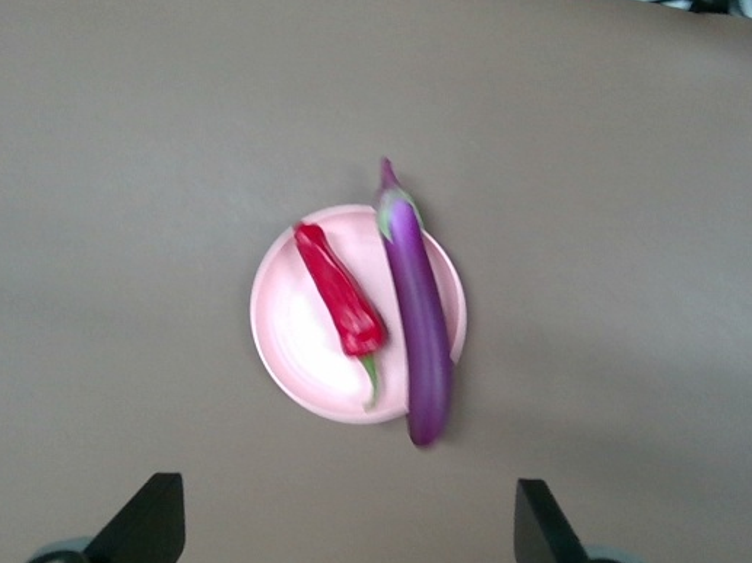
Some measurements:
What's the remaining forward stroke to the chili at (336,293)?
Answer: 34.2 cm
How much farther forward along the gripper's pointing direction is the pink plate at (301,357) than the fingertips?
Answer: 38.2 cm
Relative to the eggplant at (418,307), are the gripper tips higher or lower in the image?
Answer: lower
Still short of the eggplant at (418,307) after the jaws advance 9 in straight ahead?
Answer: yes
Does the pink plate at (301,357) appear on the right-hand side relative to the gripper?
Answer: no
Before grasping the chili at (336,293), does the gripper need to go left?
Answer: yes
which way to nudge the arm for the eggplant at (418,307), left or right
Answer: right
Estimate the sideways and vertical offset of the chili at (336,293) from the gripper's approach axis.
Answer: 3.4 cm to the left / 3.6 cm up
